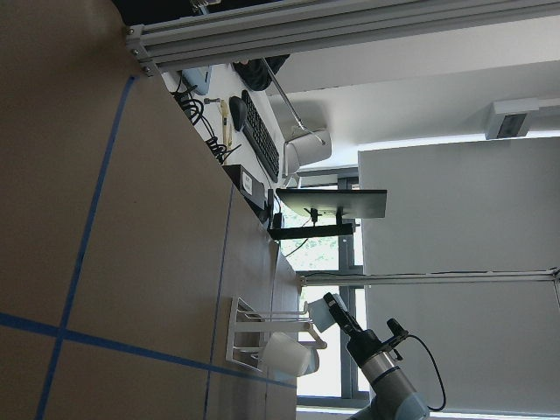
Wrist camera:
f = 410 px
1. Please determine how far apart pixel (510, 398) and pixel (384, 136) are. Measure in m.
I get 1.77 meters.
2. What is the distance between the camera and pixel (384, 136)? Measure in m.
Estimated at 2.86 meters.
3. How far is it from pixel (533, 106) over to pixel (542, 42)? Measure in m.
About 0.37 meters, straight-line.
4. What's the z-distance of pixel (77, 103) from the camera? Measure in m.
Somewhere near 0.46 meters.
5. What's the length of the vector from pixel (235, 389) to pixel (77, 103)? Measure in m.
Around 0.67 meters, point to point.
